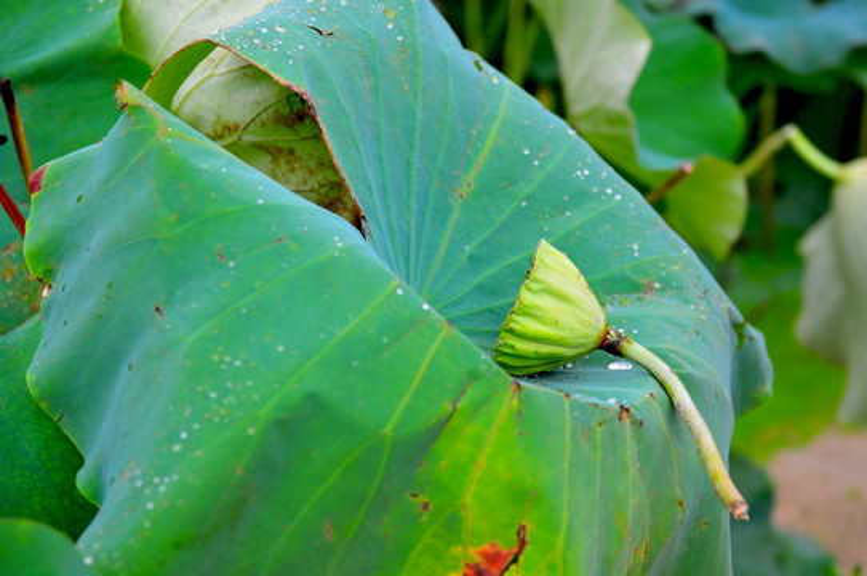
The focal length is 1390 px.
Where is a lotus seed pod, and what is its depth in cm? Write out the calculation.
Location: (551, 317)
Endpoints: (525, 373), (571, 263)
Apparent size = √((571 − 525)² + (373 − 263)²) = 119 px
Physical size ≈ 7.5 cm
Distance = focal length × physical size ÷ apparent size = 1390 × 7.5 ÷ 119 = 87.6 cm
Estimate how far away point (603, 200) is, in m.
1.008
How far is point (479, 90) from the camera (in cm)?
100.1
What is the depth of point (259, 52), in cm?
85.0
